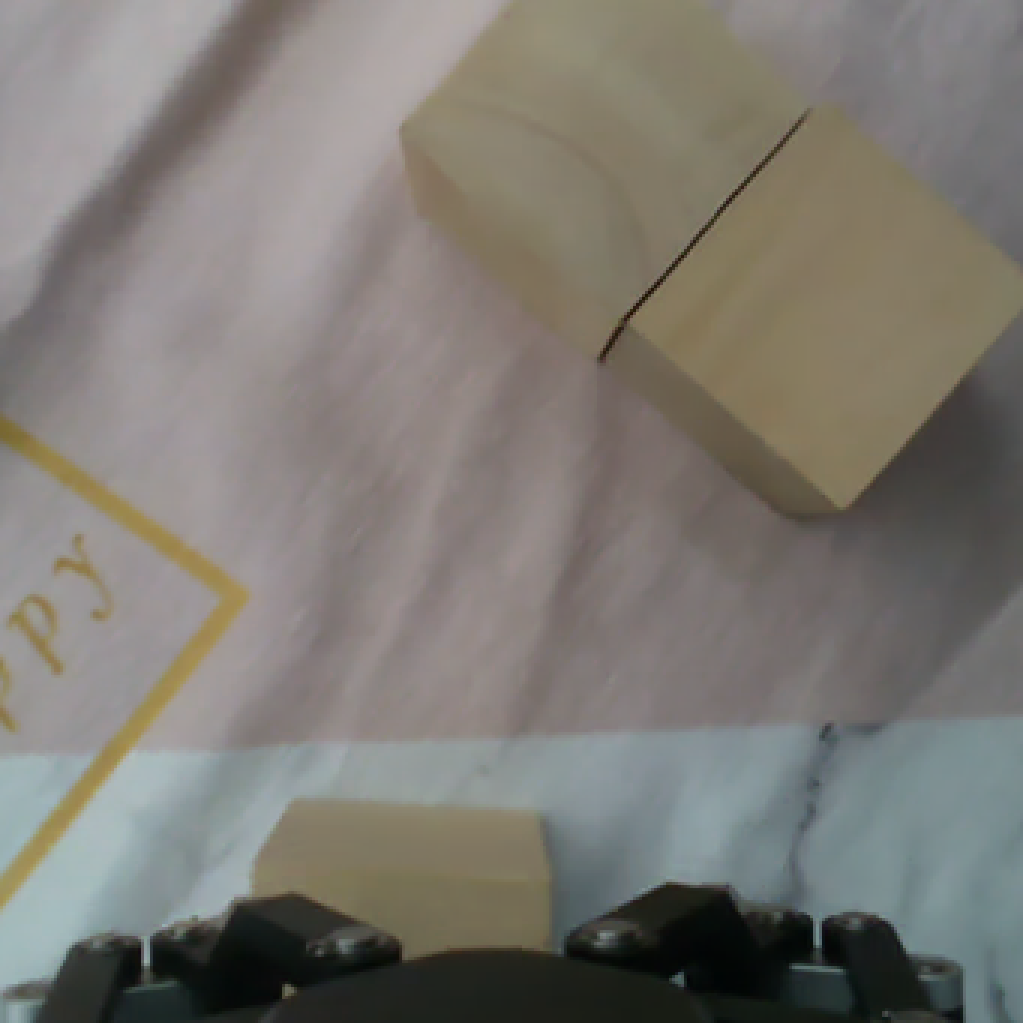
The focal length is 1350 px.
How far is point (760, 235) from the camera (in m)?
0.274
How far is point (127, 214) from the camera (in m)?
0.327
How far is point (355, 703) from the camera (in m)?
0.328
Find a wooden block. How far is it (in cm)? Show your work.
Pixel: (841, 298)
Endpoints: (712, 228), (927, 415)
Apparent size = √((927 − 712)² + (415 − 228)²) = 285 px
Real size ≈ 5.8 cm
Distance = focal length × real size ÷ apparent size = 1350 × 5.8 ÷ 285 = 27.5 cm
